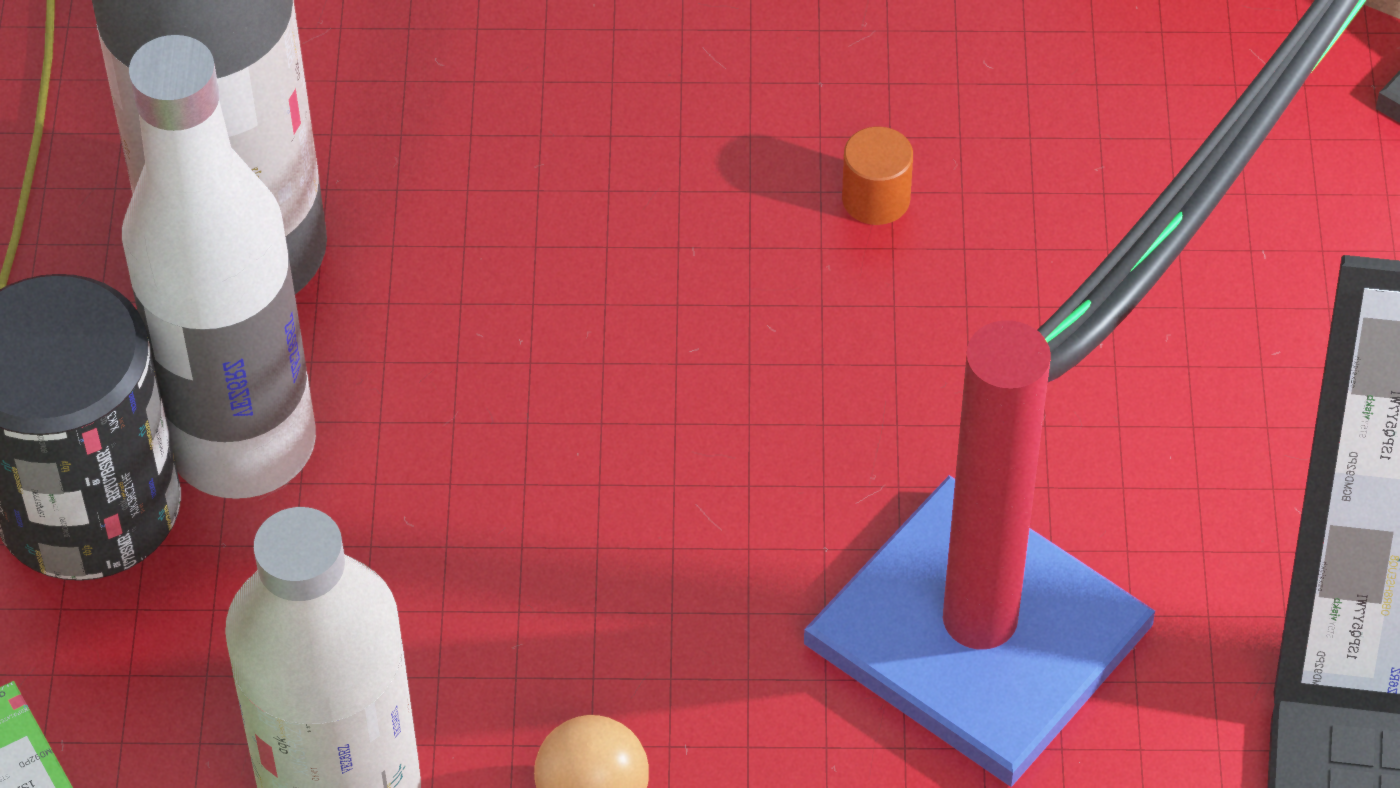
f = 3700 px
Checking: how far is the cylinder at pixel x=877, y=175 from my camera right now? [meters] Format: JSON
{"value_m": 1.53}
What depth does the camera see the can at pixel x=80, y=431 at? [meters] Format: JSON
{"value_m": 1.37}
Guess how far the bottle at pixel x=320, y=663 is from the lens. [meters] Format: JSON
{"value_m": 1.28}
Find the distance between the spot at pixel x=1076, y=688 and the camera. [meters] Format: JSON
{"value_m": 1.41}
